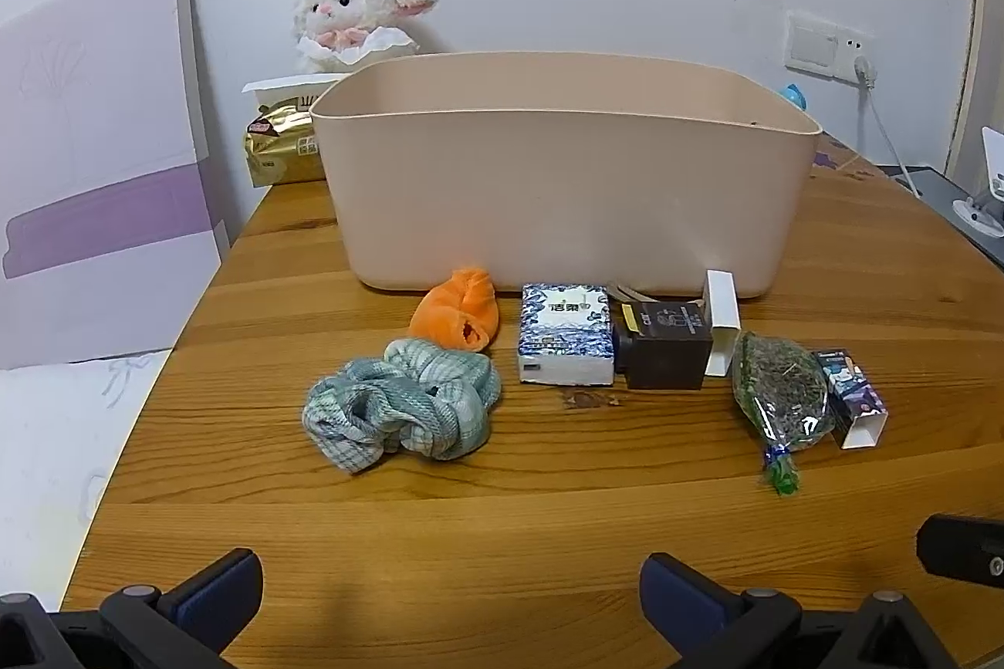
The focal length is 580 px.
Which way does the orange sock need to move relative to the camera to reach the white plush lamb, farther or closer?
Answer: farther
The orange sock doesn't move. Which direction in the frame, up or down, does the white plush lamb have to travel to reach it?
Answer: down
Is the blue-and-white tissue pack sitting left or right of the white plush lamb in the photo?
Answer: right
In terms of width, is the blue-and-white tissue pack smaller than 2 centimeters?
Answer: no
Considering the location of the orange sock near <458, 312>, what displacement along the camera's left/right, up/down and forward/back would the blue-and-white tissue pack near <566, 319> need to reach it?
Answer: left 5.5 centimeters, up 0.4 centimeters and forward 0.4 centimeters
